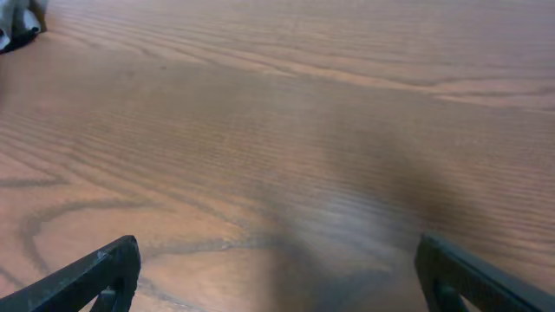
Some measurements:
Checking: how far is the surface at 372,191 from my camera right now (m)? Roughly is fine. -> 0.22 m
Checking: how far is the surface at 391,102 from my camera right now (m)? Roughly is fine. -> 0.28 m
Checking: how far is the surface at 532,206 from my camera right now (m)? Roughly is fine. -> 0.21 m
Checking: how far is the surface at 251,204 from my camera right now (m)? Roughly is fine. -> 0.22 m
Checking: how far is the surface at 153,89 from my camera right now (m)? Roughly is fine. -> 0.31 m
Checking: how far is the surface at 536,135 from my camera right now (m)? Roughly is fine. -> 0.24 m
